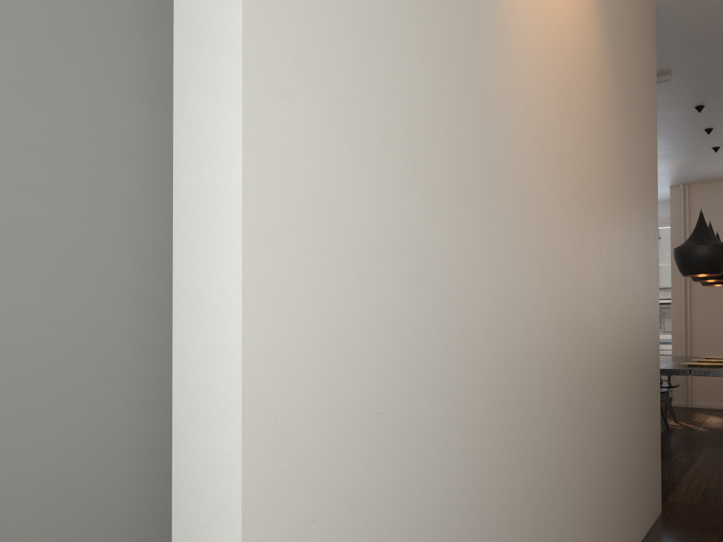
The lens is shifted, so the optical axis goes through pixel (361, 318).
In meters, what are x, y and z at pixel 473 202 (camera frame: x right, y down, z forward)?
(0.25, -0.26, 1.38)

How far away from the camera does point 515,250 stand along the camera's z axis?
5.23 feet

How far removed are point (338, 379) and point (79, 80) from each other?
4.16 feet

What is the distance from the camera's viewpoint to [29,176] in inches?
62.1

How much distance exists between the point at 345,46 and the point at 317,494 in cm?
69

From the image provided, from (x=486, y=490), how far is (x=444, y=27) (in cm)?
101

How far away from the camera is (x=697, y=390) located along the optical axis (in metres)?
7.74

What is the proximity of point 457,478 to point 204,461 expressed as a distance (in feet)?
2.09

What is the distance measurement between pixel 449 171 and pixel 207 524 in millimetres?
832

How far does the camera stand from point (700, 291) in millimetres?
7735

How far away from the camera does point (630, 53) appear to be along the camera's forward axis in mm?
2804

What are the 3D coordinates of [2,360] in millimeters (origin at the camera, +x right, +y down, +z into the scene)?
(-873, 105, 1518)

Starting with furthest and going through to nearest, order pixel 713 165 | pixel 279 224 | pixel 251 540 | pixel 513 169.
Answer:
pixel 713 165
pixel 513 169
pixel 279 224
pixel 251 540

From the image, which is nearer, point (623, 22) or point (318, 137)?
point (318, 137)

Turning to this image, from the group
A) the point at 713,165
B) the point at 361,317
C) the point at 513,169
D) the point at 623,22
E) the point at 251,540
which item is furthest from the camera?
the point at 713,165

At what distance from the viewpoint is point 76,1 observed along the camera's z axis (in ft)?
5.54

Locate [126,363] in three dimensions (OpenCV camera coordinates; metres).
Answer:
(-0.68, 0.13, 1.80)

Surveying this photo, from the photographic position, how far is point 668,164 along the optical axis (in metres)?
6.88

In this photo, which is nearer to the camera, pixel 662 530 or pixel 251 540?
pixel 251 540

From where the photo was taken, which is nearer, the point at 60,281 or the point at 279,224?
the point at 279,224

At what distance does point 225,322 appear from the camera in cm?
81

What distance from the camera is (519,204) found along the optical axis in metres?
1.62

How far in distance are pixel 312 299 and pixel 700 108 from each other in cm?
529
